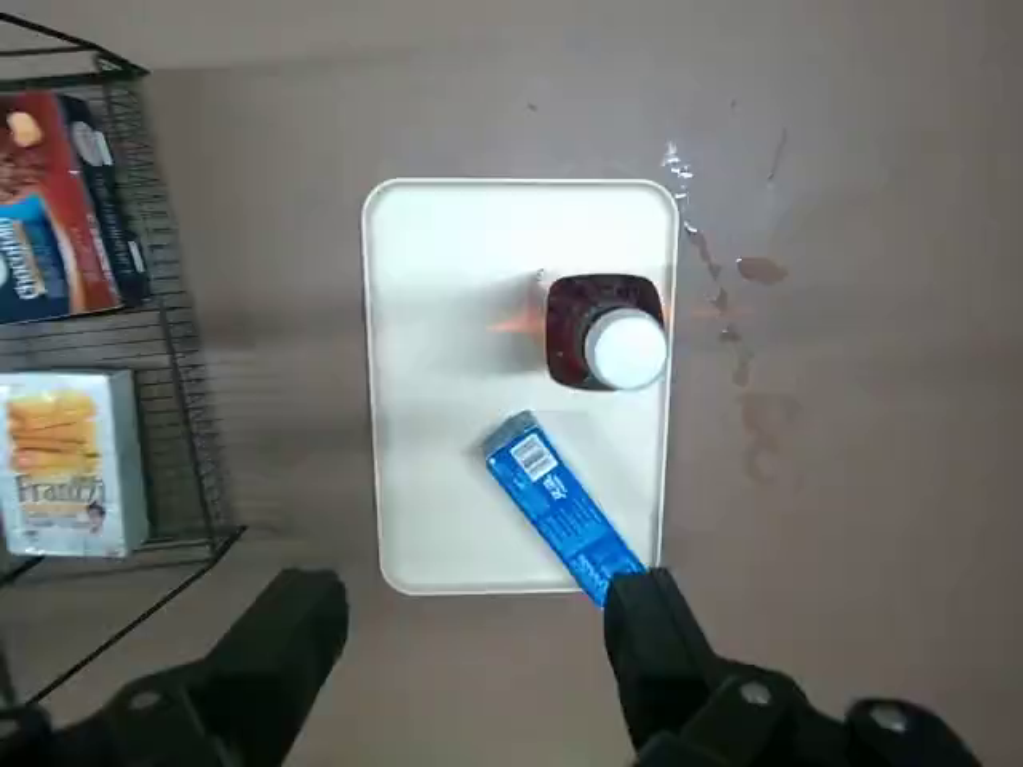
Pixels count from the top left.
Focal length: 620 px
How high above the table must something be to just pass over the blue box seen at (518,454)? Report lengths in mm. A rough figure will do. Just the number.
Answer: 63
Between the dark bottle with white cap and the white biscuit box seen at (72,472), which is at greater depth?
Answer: white biscuit box
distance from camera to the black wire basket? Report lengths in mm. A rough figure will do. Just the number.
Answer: 563
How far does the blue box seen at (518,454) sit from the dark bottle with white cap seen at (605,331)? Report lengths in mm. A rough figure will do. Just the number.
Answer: 223
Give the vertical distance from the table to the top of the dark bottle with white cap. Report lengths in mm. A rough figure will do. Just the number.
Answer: 246
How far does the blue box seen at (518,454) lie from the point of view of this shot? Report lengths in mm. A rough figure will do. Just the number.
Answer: 505
